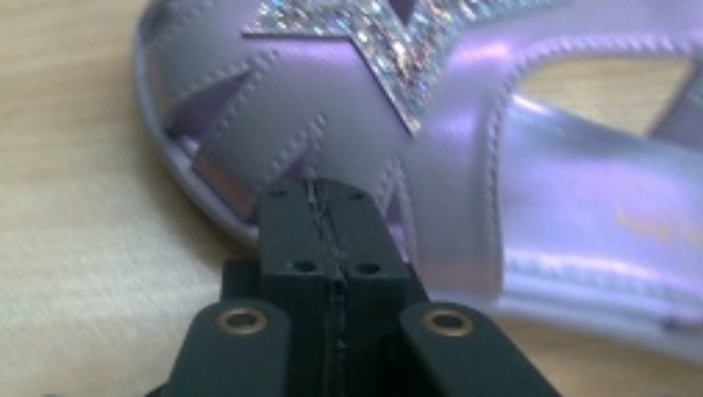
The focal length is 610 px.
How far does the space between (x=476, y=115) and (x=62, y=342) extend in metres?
0.089

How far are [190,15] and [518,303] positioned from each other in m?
0.084

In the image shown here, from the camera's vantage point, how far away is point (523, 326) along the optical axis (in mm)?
141

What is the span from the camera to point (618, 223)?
0.412ft

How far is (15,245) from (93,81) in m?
0.042

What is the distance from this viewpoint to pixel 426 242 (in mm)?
105

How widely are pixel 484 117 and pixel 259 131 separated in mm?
42

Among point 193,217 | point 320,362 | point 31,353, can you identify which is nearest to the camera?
point 320,362

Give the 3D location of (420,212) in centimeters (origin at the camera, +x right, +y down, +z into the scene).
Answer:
(1.2, 0.3, 11.0)

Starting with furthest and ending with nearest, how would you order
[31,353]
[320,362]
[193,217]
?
1. [193,217]
2. [31,353]
3. [320,362]

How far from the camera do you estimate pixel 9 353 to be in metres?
0.104

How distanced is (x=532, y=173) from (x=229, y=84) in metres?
0.061

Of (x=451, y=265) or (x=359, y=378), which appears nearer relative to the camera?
(x=359, y=378)

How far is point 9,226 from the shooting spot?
0.373 ft

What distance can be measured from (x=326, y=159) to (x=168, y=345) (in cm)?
4.9

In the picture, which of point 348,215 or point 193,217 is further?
point 193,217

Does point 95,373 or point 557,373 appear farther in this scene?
point 557,373

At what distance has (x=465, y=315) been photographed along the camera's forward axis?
0.079 metres

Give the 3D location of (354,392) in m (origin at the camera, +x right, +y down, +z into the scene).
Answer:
(0.000, 0.027, 0.082)

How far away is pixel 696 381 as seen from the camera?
0.149 metres

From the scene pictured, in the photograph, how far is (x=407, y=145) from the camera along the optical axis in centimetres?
11.6

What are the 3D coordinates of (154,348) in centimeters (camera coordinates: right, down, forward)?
(-3.9, 2.9, 11.3)

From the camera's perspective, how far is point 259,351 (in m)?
0.068
